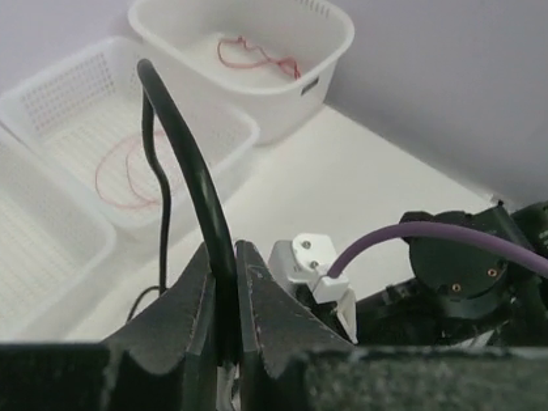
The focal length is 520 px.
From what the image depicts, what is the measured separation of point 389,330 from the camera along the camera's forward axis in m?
0.379

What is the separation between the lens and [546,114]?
779 millimetres

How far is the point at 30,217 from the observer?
0.734m

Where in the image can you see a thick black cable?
(192,164)

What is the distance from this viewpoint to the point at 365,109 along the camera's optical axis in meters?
0.991

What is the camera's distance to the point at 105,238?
0.621 m

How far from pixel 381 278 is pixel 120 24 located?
0.608 meters

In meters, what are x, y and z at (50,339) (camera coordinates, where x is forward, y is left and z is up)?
(0.639, 0.293, -0.175)

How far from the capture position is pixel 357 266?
751 millimetres

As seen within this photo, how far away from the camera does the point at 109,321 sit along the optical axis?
66.3 centimetres

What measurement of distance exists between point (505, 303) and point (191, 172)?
0.942 ft

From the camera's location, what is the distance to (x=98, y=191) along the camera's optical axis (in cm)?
77.7

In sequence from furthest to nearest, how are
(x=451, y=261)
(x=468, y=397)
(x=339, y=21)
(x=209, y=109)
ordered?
(x=339, y=21)
(x=209, y=109)
(x=451, y=261)
(x=468, y=397)

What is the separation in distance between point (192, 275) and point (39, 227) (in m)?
0.700

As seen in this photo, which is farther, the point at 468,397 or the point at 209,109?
the point at 209,109

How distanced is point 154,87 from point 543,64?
75.2cm

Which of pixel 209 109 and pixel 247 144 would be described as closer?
pixel 247 144

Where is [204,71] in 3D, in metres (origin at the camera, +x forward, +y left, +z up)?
(0.758, 0.109, 0.200)
